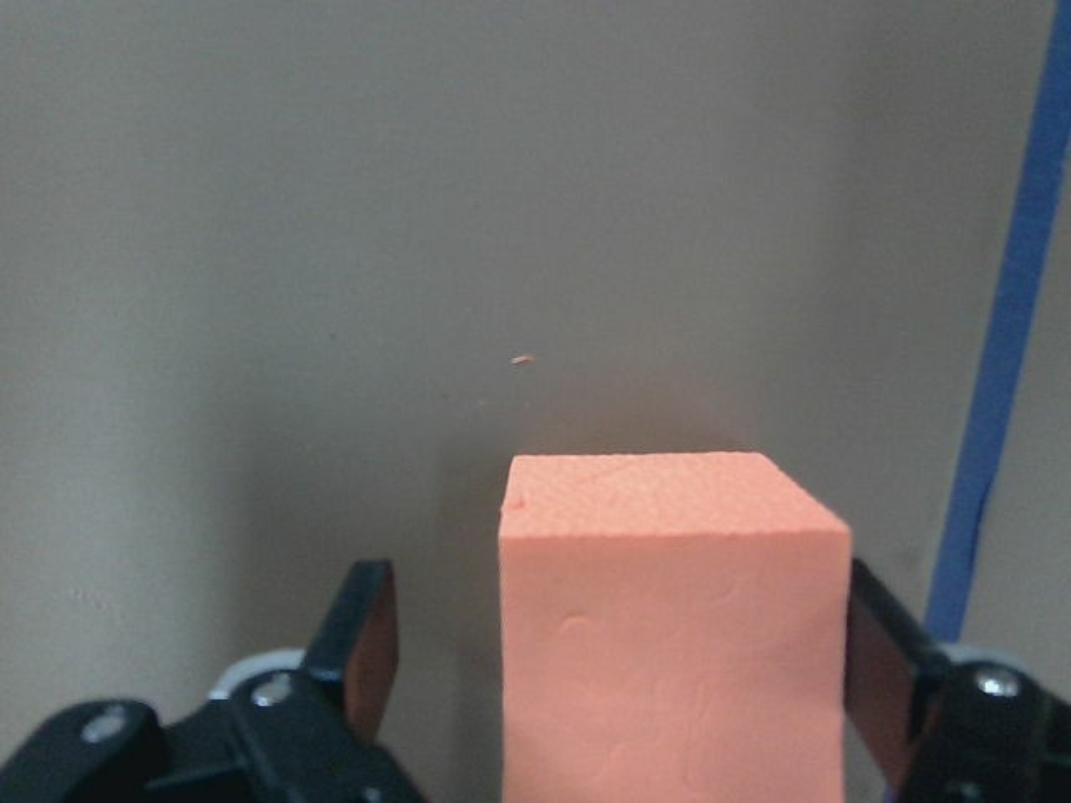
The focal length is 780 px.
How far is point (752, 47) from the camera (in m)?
0.174
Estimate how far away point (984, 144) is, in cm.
17.8
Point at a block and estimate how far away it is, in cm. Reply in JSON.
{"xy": [675, 584], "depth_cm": 12.7}
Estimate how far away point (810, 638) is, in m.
0.128
